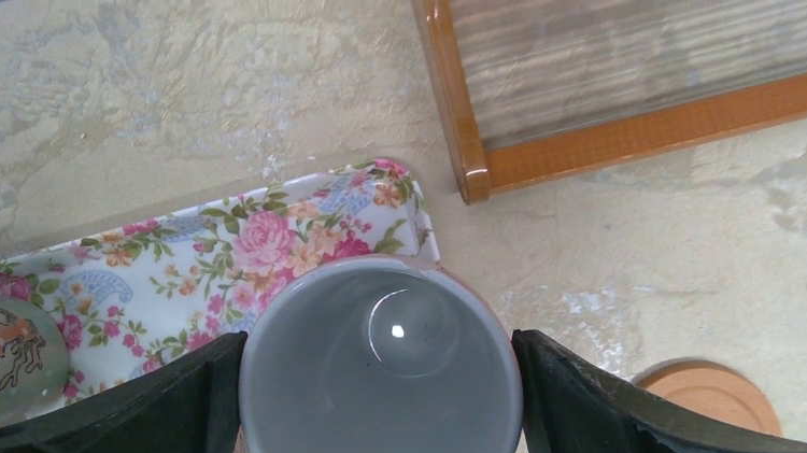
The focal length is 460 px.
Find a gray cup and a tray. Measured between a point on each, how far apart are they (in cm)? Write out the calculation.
Gray cup: pixel (380, 384), depth ≈ 17.2 cm
Tray: pixel (202, 260), depth ≈ 25.0 cm
Gap in the image plane ≈ 11.1 cm
Depth gap = 25.0 - 17.2 = 7.8 cm
Total distance = √(gap in the image plane² + depth gap²) = √(11.1² + 7.8²) = 13.6 cm
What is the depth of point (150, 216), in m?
0.252
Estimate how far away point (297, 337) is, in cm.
14.0
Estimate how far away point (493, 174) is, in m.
0.223
